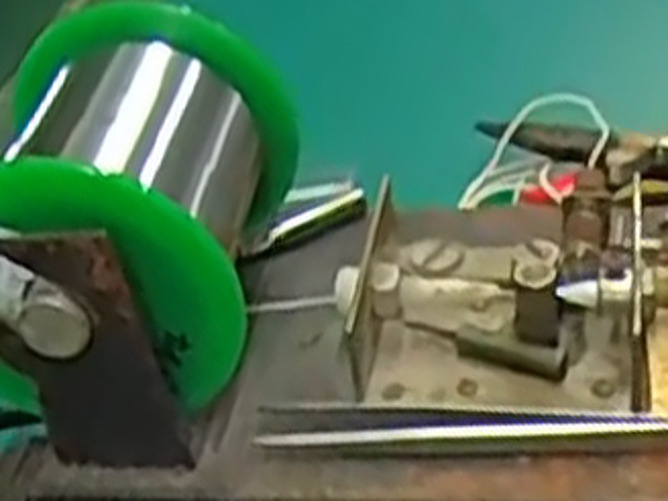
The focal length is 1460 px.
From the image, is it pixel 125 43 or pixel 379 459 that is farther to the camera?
pixel 125 43

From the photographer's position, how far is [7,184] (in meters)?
0.300

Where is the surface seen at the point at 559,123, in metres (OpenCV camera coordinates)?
(0.082, -0.046, 0.528)

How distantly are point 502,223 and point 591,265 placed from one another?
0.165 feet

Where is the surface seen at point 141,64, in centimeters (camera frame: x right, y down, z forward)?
(-4.6, -4.5, 36.0)

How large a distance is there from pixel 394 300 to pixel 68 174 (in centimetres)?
8.5

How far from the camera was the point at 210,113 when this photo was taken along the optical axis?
1.171 ft

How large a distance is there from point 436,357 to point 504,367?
0.71 inches

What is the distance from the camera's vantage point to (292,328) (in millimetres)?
356

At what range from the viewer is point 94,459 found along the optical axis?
325 millimetres

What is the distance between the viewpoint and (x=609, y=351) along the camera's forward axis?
33.5 cm

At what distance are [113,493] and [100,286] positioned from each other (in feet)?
0.172

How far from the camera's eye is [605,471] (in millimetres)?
307

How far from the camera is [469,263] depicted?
0.360 metres

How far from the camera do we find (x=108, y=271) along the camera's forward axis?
0.969 feet

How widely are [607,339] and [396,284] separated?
0.051m

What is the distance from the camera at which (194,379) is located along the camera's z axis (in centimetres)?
31.8

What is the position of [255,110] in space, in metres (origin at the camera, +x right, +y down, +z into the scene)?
(-0.019, -0.033, 0.356)
